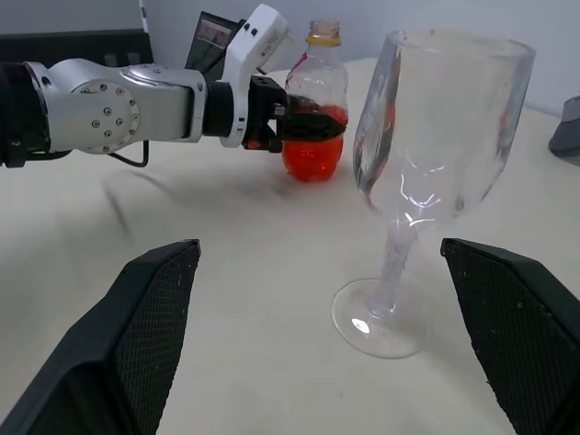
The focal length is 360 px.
Tell me how far into the scene point (x=279, y=19) sits, measured from the camera. Answer in a sentence. The depth at point (x=279, y=19) is 12.2 in.
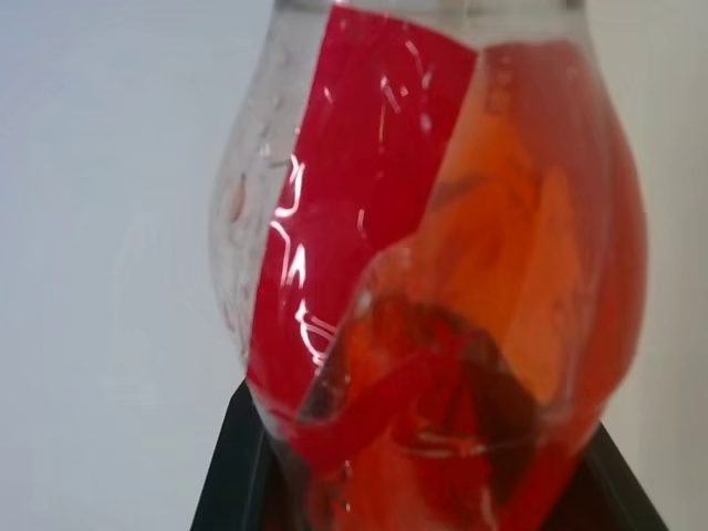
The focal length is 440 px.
Tell me how far into the scene point (x=262, y=450) sits, measured from the camera. Answer in a sentence. The depth at point (x=262, y=450) is 2.4 in.
